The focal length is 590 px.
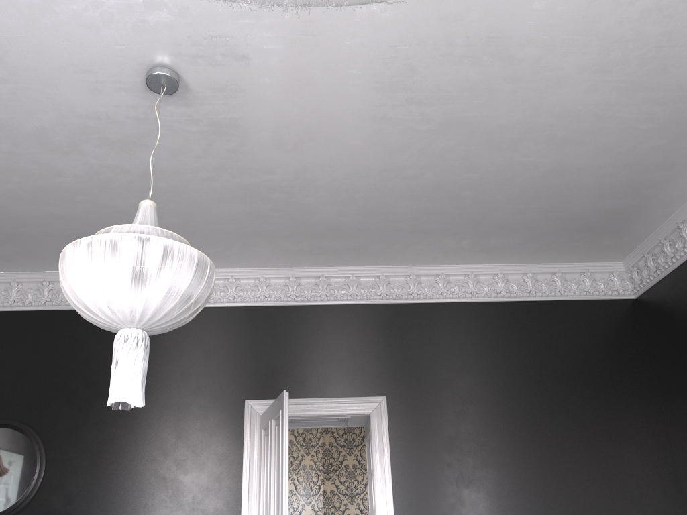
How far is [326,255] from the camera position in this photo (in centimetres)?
609

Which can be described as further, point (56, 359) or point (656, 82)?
point (56, 359)

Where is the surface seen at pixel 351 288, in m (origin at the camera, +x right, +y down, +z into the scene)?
(0.09, 0.21, 6.32)

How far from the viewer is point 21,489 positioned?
5405 millimetres

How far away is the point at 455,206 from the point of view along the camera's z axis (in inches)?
208

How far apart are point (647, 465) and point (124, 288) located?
5.26m

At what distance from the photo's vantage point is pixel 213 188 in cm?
488

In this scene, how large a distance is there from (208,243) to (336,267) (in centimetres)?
139

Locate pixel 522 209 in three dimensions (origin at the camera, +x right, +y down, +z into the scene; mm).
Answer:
(1624, -542, 5382)

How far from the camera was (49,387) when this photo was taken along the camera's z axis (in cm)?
582

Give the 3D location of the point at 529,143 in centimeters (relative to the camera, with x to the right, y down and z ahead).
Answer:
(140, -95, 448)

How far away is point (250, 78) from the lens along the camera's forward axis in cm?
375

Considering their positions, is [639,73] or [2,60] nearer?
[2,60]

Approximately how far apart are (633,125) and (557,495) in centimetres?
342

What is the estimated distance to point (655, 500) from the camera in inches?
221

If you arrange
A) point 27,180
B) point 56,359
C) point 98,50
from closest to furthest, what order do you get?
point 98,50 → point 27,180 → point 56,359

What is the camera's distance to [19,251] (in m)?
5.78

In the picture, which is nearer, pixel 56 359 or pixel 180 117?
pixel 180 117

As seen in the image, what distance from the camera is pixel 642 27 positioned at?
3484mm

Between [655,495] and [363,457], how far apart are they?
9.41 meters

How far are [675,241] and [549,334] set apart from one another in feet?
4.94

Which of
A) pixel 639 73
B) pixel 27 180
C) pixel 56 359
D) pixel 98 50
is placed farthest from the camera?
pixel 56 359

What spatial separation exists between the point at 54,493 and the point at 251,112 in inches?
156
